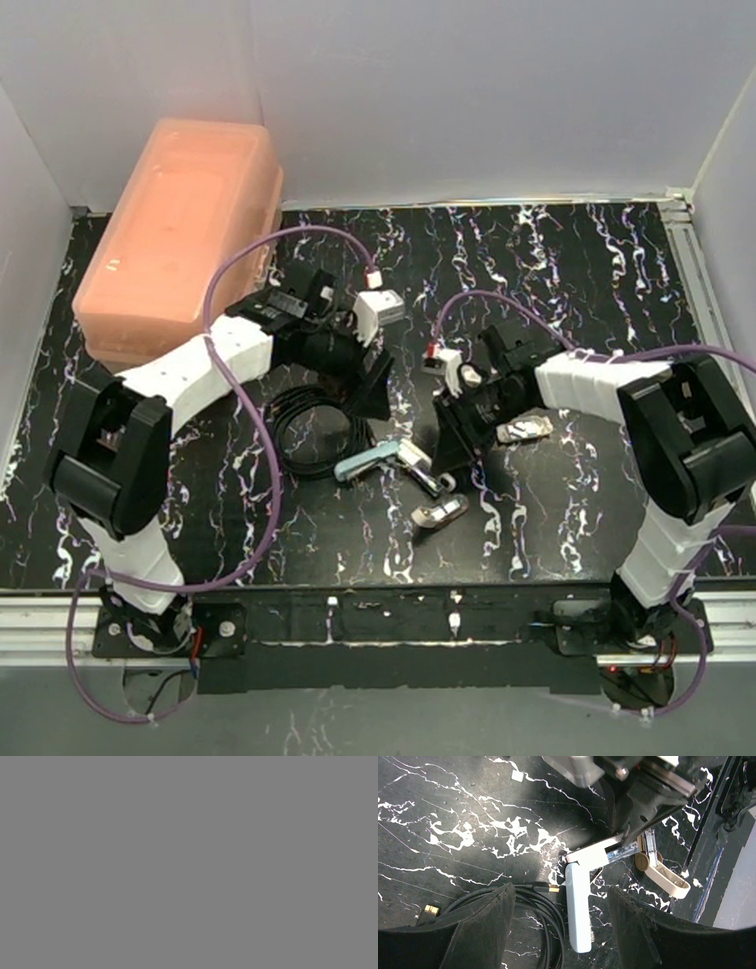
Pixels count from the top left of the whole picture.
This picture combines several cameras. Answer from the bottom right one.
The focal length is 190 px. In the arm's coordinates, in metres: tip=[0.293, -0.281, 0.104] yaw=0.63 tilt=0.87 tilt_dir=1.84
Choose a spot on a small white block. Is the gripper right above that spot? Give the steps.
Small white block: pixel (517, 776)
Where the gripper would land: (533, 873)
Offset right in the image ≈ -0.016 m
Offset up in the image ≈ 0.110 m
Image right, in the arm's axes = (cos(yaw), sin(yaw)) = (cos(0.63), sin(0.63)) = (0.808, 0.589)
Image up, in the arm's axes = (-sin(yaw), cos(yaw)) = (-0.589, 0.808)
Move = offset right * image right + offset up * image up = -0.016 * (0.808, 0.589) + 0.110 * (-0.589, 0.808) = (-0.078, 0.079) m
Target = tip + move = (0.293, -0.281) + (-0.078, 0.079) = (0.215, -0.202) m
Length of the move = sqrt((-0.078)^2 + 0.079^2) = 0.111 m
Lined up (within 0.02 m)? 0.111 >= 0.02, so no
